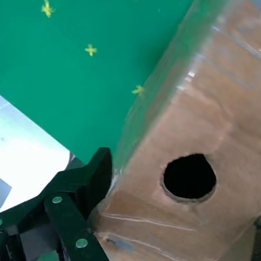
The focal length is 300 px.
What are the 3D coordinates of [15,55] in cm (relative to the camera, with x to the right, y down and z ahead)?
(-11.9, -7.8, 32.3)

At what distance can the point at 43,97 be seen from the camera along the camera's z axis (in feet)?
1.097

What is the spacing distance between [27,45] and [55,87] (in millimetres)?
49

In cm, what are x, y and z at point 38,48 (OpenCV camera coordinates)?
(-9.3, -8.3, 31.4)

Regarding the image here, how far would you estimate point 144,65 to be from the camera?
29.2cm

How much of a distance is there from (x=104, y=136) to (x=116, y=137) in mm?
15

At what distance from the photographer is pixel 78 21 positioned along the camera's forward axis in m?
0.292

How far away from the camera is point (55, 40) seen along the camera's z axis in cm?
30.5

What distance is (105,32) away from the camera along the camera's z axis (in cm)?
28.9

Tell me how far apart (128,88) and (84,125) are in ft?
0.224

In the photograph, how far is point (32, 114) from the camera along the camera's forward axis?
1.132 feet

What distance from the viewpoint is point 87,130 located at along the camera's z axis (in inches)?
13.28

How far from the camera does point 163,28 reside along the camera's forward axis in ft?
0.896

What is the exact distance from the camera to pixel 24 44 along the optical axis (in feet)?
1.036

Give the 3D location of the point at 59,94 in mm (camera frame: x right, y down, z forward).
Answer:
(-76, -38, 328)

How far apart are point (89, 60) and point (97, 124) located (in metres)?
0.069
